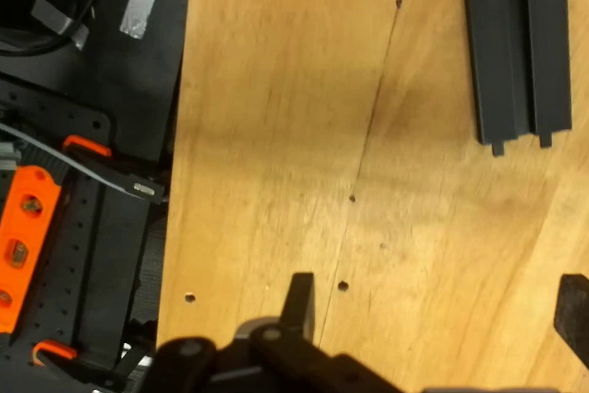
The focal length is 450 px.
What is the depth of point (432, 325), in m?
0.395
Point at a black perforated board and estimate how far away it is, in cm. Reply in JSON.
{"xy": [64, 260], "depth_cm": 46.3}
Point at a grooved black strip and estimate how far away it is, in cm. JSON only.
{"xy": [493, 81], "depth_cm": 31.9}
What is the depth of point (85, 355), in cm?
50.3
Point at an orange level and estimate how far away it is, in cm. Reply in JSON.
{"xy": [22, 223], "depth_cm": 42.7}
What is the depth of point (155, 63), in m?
0.413
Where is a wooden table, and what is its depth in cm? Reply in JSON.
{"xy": [264, 154], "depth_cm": 35.1}
